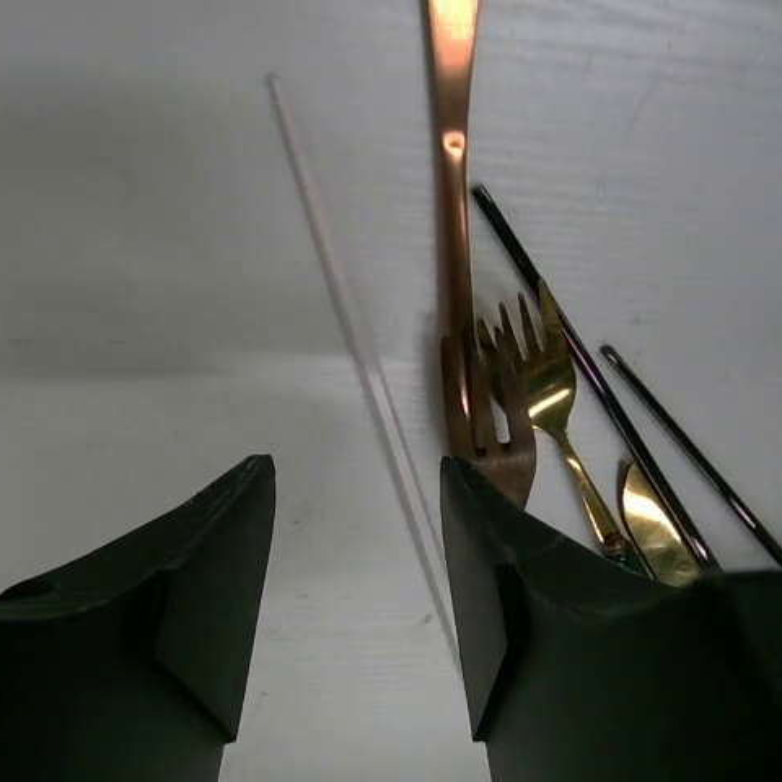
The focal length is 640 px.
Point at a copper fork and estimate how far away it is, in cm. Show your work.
Pixel: (505, 463)
Edges: (446, 426), (529, 416)
Apparent size = sqrt((529 - 446)^2 + (426 - 416)^2) = 84 px
Physical size: about 2.3 cm
Depth = focal length * physical size / apparent size = 640 * 2.3 / 84 = 17.5 cm
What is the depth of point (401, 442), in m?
0.190
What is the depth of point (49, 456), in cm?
17.6
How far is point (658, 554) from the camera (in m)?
0.223
